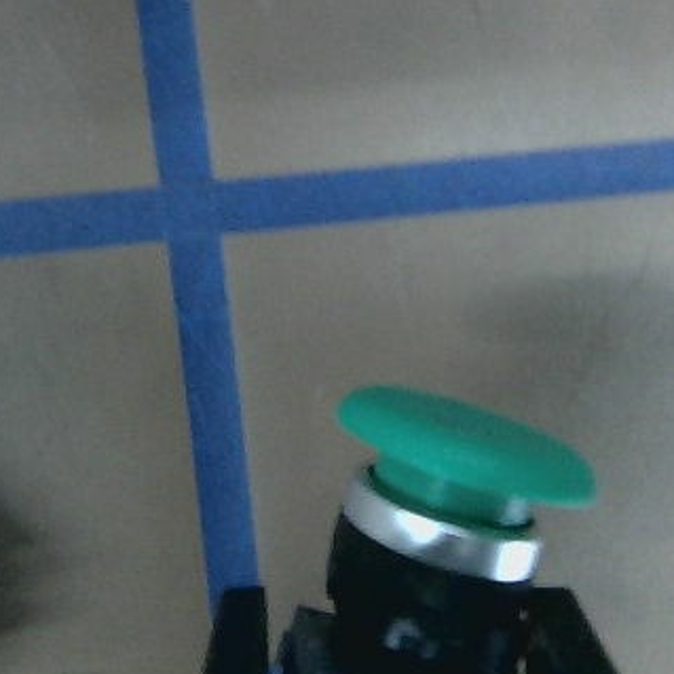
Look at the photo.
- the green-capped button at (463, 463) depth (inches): 5.4
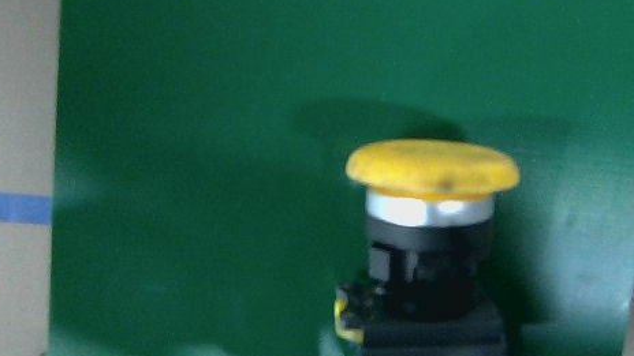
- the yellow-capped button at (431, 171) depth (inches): 5.3
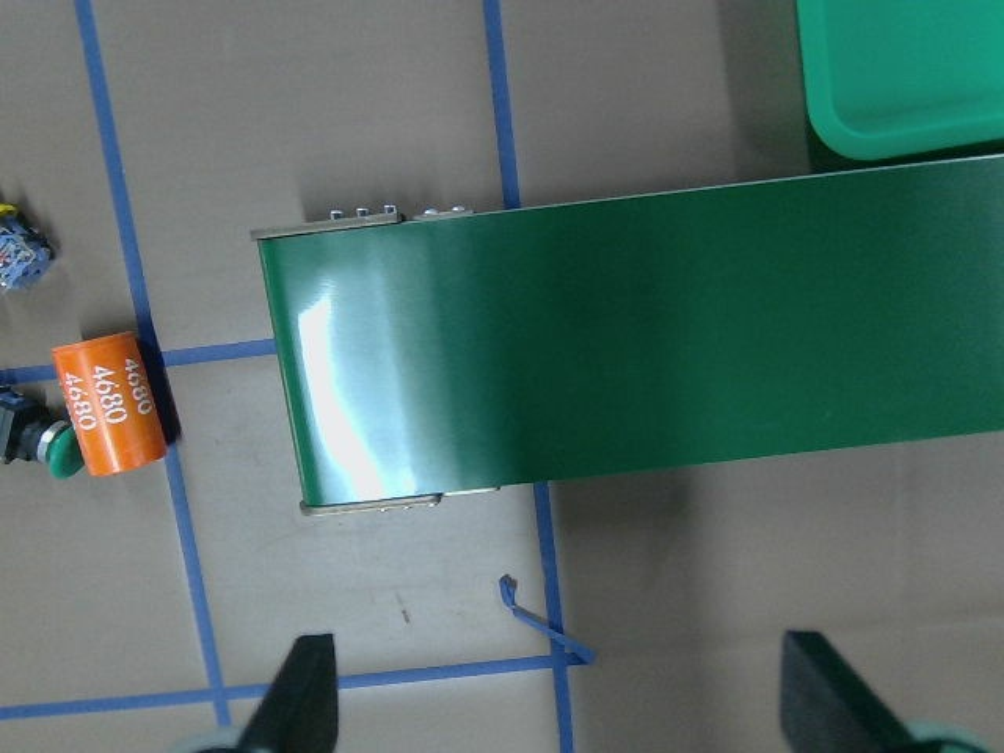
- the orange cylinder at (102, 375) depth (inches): 16.7
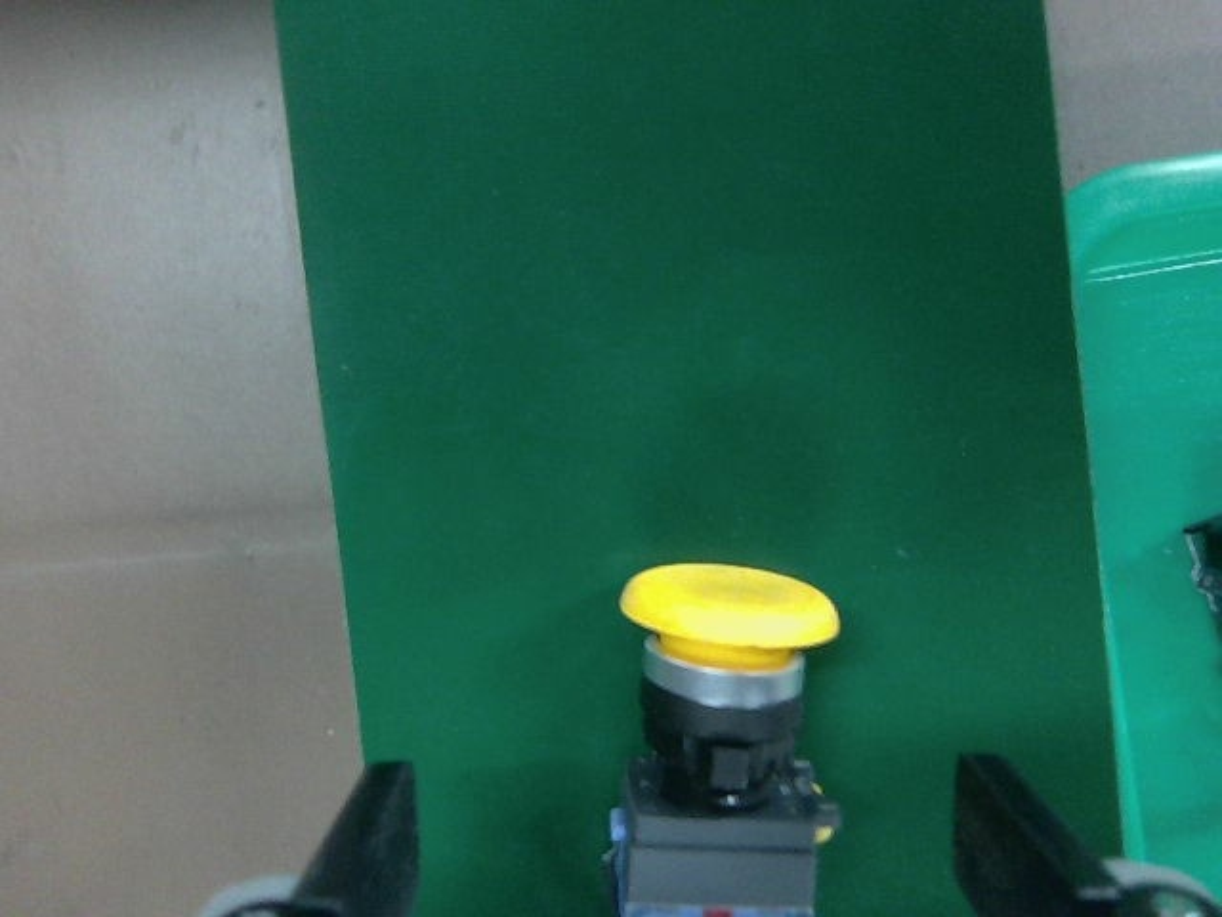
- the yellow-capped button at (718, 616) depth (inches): 6.0
